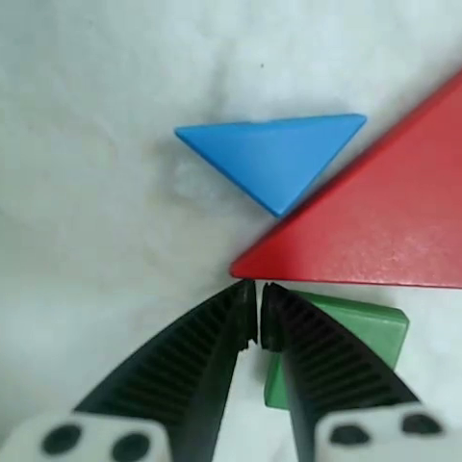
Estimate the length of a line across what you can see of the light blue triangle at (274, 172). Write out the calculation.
Actual span ≈ 2.5 cm
Endpoints: (270, 120), (278, 217)
Apparent span = √((278 - 270)² + (217 - 120)²) = 97 px
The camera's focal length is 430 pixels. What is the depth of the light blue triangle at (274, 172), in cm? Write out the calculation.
Depth = focal length × actual span / apparent span = 430 × 2.5 / 97 = 11.1 cm
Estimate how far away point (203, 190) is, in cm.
11.9
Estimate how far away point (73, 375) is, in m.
0.131
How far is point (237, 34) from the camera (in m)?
0.109
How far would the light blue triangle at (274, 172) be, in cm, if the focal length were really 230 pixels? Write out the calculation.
Depth = focal length × actual span / apparent span = 230 × 2.5 / 97 = 5.9 cm
